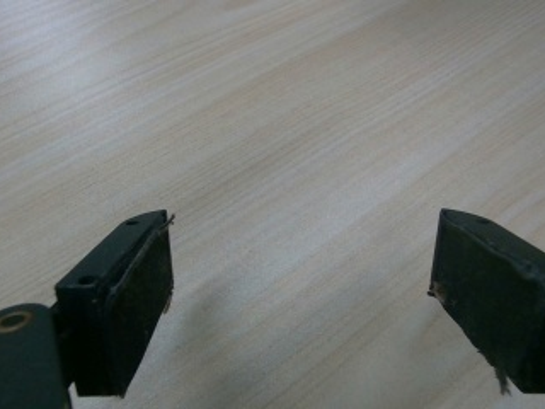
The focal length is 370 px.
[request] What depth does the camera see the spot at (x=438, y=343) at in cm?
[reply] 11.1
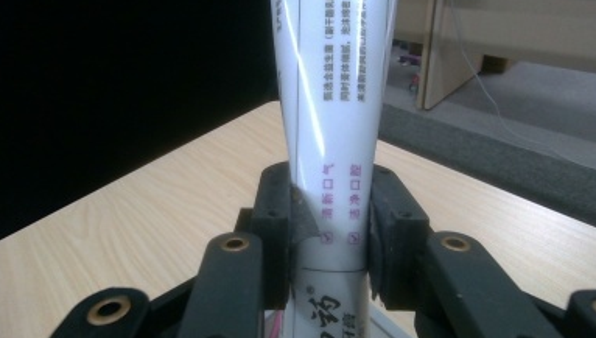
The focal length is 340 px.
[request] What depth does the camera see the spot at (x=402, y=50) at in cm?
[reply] 212.5
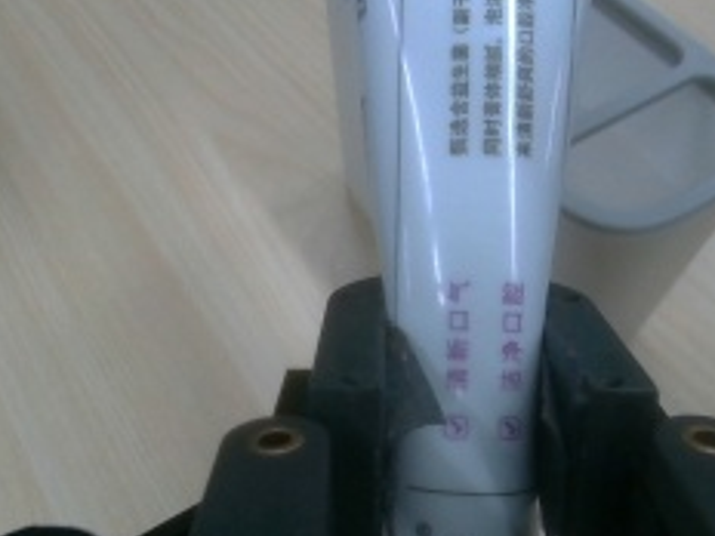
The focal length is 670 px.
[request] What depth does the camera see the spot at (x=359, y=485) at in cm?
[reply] 7.5
